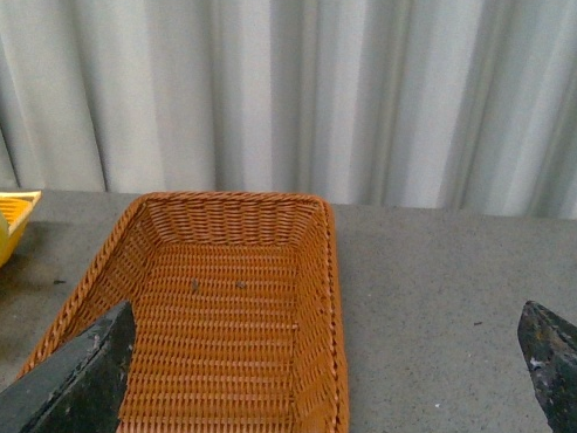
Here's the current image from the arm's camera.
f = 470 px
Comparing the spot at pixel 2,141 with the spot at pixel 251,25, the object at greater depth is the spot at pixel 2,141.
The distance between the lens and the spot at pixel 262,226 is 58.6 cm.
The nearer to the camera, of the spot at pixel 88,262 and the spot at pixel 295,167, is the spot at pixel 88,262.
The spot at pixel 553,350 lies at roughly 8.9 cm from the camera.
